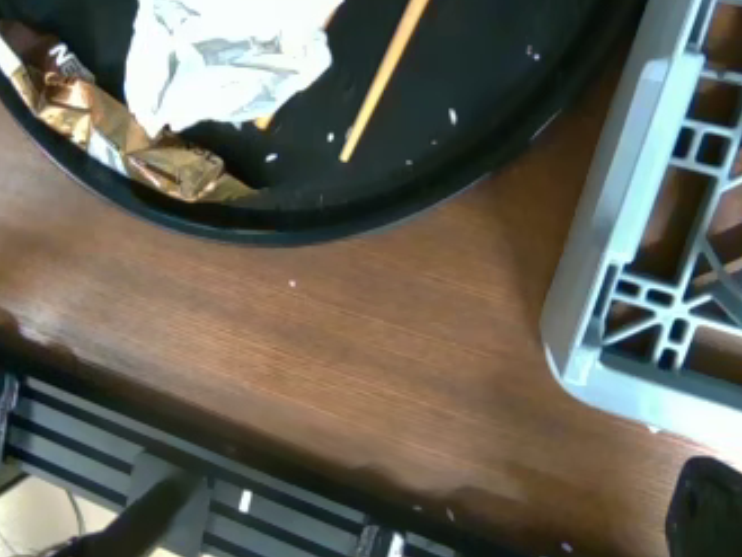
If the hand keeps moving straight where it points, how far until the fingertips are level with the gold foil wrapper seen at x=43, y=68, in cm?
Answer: Around 31.0cm.
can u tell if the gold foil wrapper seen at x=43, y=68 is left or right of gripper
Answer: Left.
